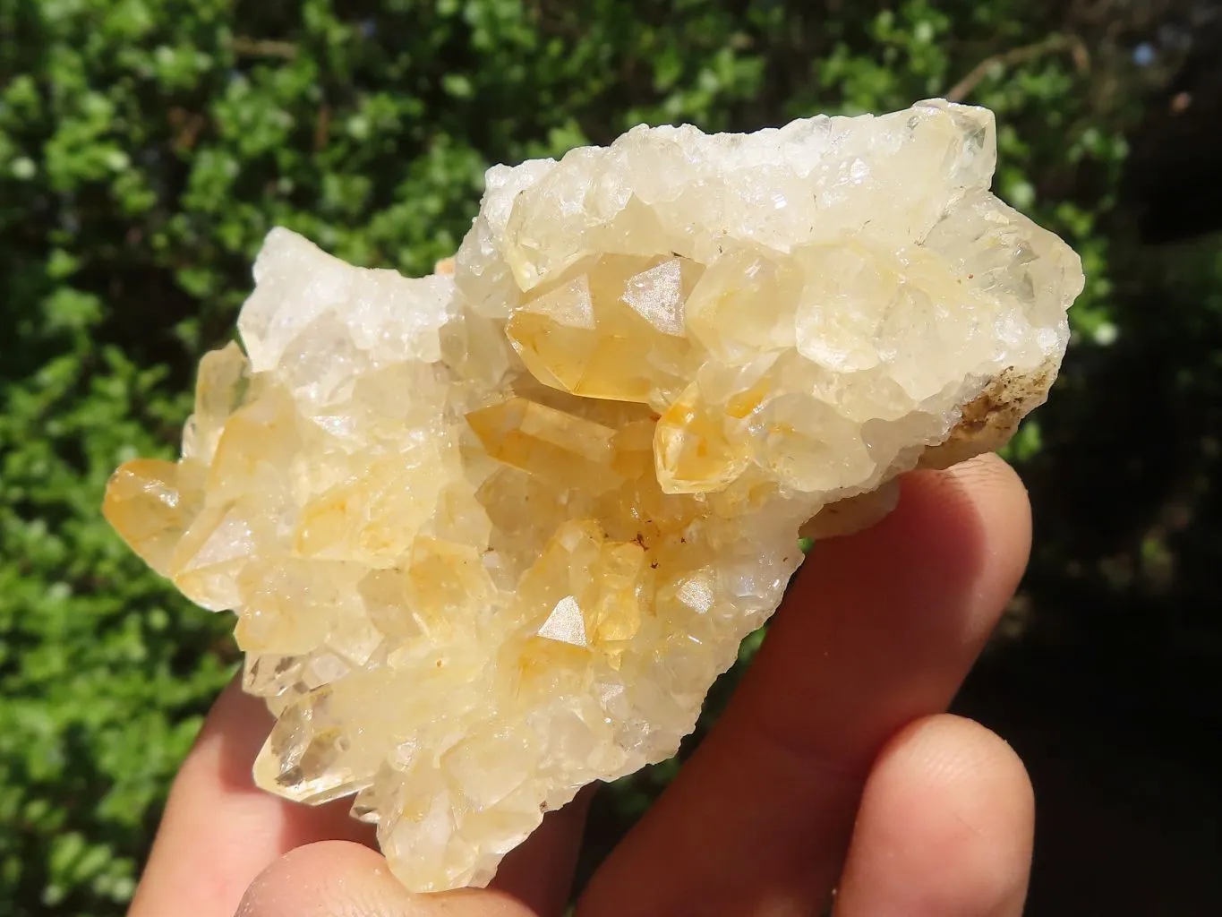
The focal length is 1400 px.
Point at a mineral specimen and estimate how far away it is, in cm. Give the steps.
Location: (582, 452)
Edge pixels: (244, 680), (993, 196)
Size in the image = sqrt((993 - 244)^2 + (680 - 196)^2) = 892 px
Real size: about 8.5 cm
Distance from the camera = focal length * real size / size in the image = 1400 * 8.5 / 892 = 13.3 cm
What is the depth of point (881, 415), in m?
0.129
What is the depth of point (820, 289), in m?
0.130
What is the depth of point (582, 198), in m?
0.134
